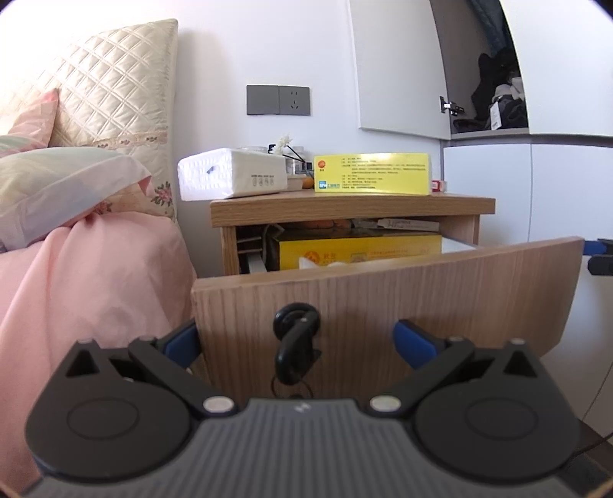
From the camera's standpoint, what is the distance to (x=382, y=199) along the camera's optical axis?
1.015ft

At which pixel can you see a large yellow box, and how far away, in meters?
(360, 249), 0.357 meters

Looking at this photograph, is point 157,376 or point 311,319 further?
point 311,319

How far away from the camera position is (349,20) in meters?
0.64

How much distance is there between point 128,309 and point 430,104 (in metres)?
0.96

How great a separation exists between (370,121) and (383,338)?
752 millimetres

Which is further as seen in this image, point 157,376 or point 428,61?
point 428,61

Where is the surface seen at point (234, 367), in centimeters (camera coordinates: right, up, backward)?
(-3.3, -5.3, -12.3)

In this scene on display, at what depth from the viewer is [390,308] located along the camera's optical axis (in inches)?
5.21

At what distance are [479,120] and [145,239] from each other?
990mm

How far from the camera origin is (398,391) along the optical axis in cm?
6.4

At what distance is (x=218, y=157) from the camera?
29.8 cm

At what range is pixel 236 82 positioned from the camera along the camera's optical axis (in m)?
0.63

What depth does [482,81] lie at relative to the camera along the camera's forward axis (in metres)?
0.77

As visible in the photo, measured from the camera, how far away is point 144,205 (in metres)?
0.51

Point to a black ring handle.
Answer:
(292, 317)

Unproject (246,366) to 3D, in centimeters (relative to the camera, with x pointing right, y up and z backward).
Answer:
(-2.7, -5.2, -12.3)

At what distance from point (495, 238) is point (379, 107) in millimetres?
510

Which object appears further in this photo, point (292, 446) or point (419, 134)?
point (419, 134)
